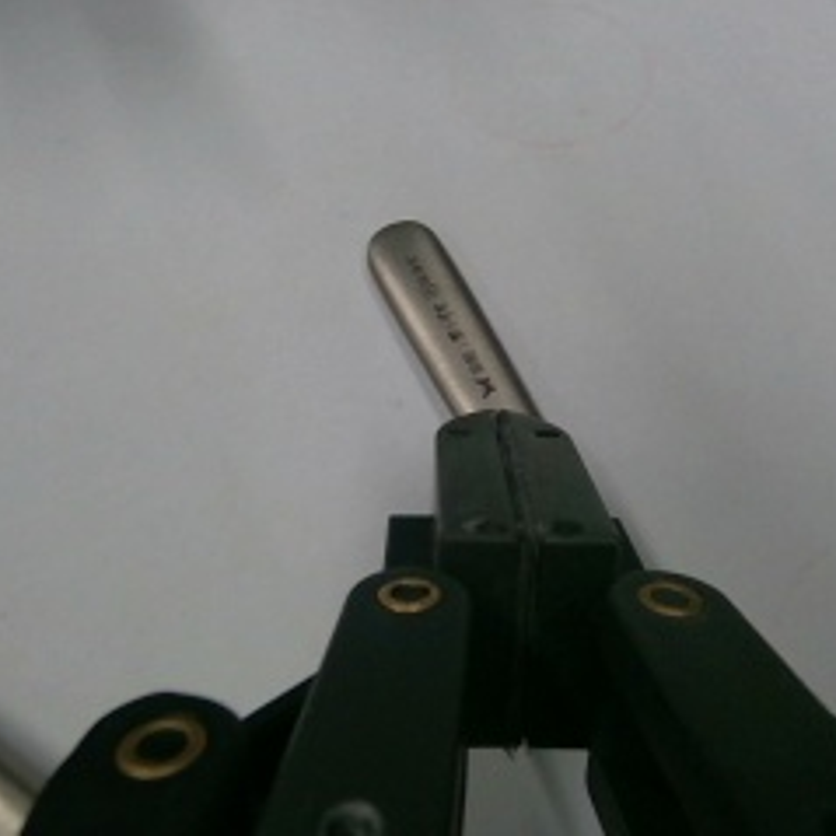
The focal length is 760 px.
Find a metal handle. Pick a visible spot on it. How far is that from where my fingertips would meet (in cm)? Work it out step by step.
Where the fingertips would meet: at (478, 460), depth ≈ 11.2 cm
Metal handle: at (442, 320), depth ≈ 12.6 cm
Forward = object depth - fingertip depth = 12.6 - 11.2 = 1.4 cm
Right of the fingertips ≈ -0.5 cm
Down from the fingertips ≈ -2.3 cm
Total distance = sqrt(forward^2 + right^2 + down^2) = sqrt(1.4^2 + (-0.5)^2 + (-2.3)^2) = 2.7 cm
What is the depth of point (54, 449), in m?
0.123
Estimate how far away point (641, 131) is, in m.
0.141
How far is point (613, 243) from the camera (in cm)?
13.1
